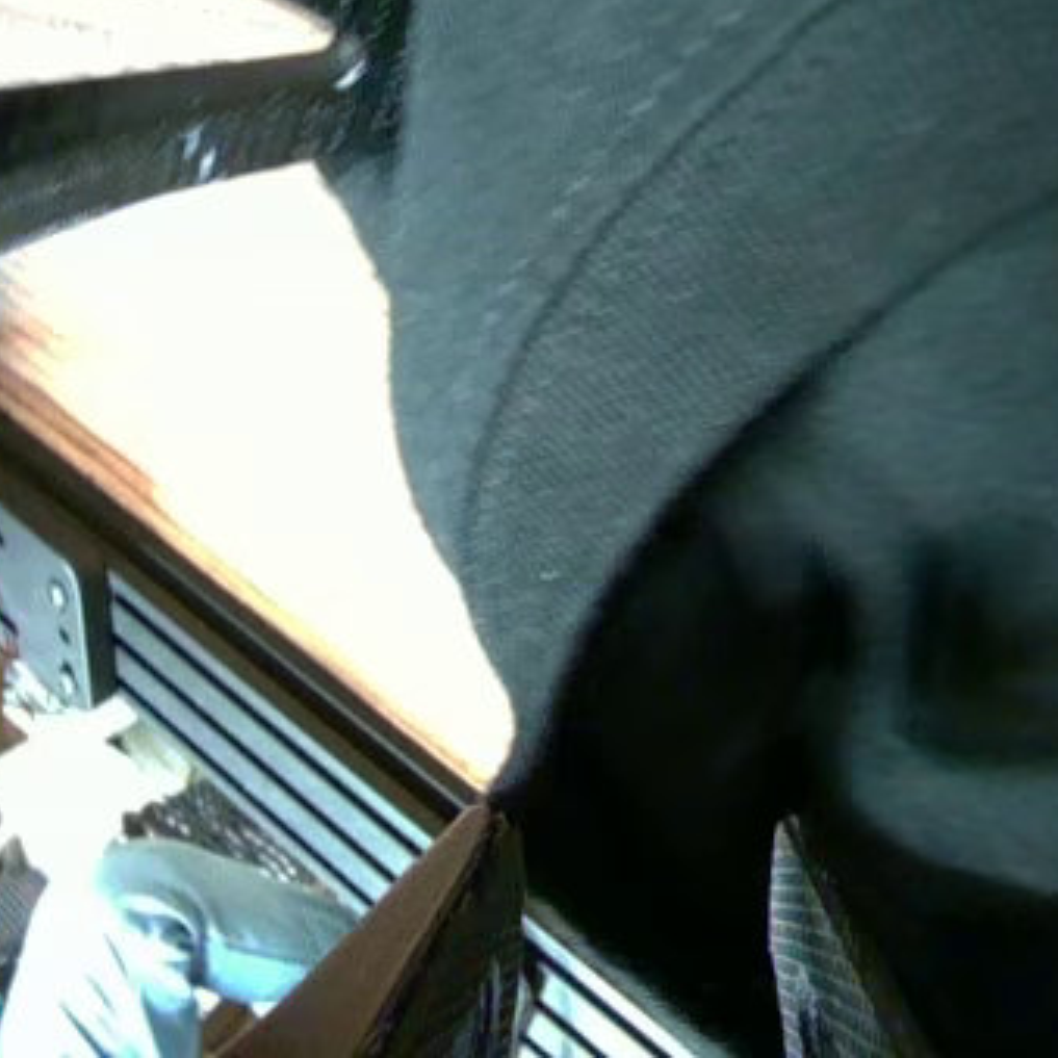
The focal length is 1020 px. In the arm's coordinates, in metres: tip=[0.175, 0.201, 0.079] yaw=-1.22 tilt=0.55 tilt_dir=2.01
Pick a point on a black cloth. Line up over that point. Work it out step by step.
Black cloth: at (1022, 335)
Where the gripper would land: (939, 491)
Offset right in the image ≈ 0.019 m
Offset up in the image ≈ 0.047 m
Image right, in the arm's axes = (cos(yaw), sin(yaw)) = (cos(-1.22), sin(-1.22)) = (0.344, -0.939)
Image up, in the arm's axes = (-sin(yaw), cos(yaw)) = (0.939, 0.344)
Move = offset right × image right + offset up × image up = 0.019 × (0.344, -0.939) + 0.047 × (0.939, 0.344) = (0.051, -0.002) m
New position = tip + move = (0.175, 0.201) + (0.051, -0.002) = (0.226, 0.199) m
Length of the move = √(0.051² + (-0.002)²) = 0.051 m
Lined up already (within 0.02 m)? 0.051 ≥ 0.02, so no
